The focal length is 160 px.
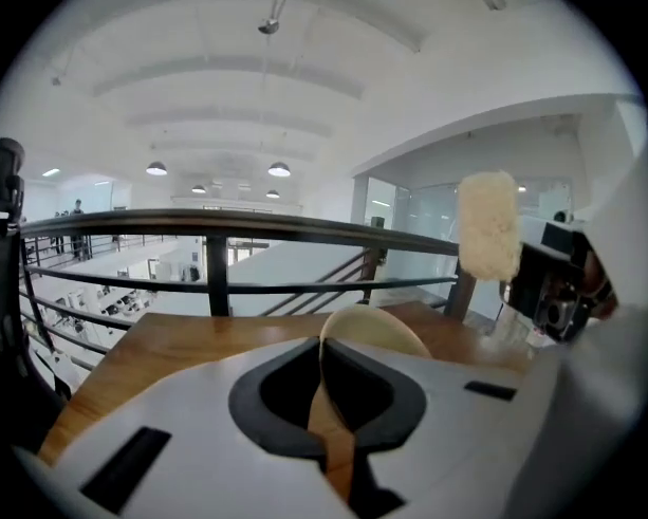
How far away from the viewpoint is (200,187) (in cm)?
483.1

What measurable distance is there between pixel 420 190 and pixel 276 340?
4582 mm

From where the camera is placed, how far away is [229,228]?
40.7 centimetres

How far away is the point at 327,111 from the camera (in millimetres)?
2818

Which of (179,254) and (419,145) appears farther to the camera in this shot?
(179,254)

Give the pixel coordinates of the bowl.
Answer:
(368, 331)

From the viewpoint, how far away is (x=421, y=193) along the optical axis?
3.56 m

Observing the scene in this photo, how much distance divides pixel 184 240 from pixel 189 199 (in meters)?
2.11

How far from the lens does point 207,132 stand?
3.14 metres

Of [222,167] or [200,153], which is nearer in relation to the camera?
[200,153]

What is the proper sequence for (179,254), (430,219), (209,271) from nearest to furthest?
(209,271) < (430,219) < (179,254)

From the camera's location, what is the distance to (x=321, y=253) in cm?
224.1

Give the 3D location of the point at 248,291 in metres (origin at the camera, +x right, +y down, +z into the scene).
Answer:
(-0.247, 0.105, 0.491)

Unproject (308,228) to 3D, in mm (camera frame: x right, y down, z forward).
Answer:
(-49, -96, 488)

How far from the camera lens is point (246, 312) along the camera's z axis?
1971 mm

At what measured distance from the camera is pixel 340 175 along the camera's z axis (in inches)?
134.91

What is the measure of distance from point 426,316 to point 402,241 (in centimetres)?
32.0

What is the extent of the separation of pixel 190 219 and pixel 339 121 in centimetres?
426.0
